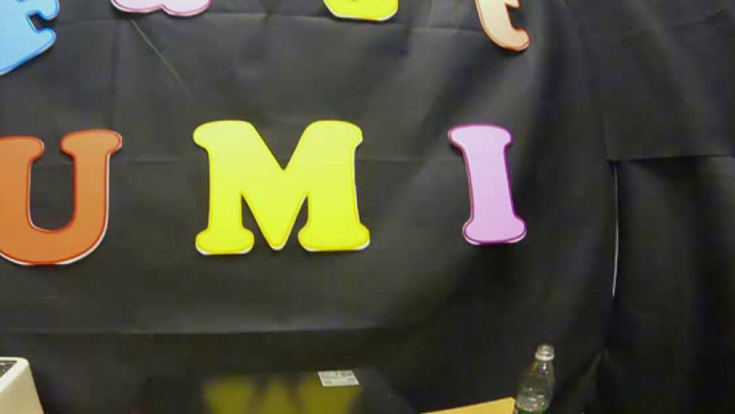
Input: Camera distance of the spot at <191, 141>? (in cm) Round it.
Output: 72
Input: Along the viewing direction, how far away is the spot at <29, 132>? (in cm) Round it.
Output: 61
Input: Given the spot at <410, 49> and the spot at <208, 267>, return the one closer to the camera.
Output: spot at <208, 267>
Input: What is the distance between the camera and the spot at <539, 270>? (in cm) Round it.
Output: 90
